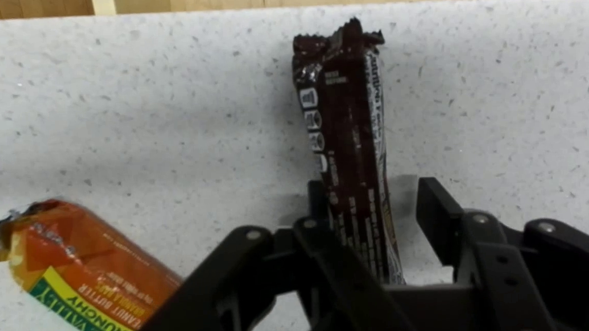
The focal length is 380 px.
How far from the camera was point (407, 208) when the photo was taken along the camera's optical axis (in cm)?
17.9

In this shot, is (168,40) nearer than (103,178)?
Yes

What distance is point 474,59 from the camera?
0.155m

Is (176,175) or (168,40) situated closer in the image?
(168,40)

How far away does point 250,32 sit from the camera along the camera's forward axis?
156 mm

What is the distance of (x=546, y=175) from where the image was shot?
0.170m

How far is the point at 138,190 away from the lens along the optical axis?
18.4cm

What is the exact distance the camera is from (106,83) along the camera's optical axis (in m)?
0.166

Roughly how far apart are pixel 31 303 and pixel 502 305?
0.234 meters

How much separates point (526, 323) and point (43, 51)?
0.194m

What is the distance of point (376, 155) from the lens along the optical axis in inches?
5.63

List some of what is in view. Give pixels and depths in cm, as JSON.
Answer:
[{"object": "dark brown wrapped bar", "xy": [351, 110], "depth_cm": 13.9}, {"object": "orange granola bar wrapper", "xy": [91, 270], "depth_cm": 17.2}]

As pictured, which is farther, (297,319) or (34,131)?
(297,319)

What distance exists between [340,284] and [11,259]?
0.164m

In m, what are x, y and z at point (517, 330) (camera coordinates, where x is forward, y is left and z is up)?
(0.069, -0.042, -0.031)

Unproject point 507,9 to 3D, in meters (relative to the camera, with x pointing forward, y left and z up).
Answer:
(0.147, -0.086, 0.063)

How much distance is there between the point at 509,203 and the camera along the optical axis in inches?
6.91

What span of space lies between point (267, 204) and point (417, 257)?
0.263 ft
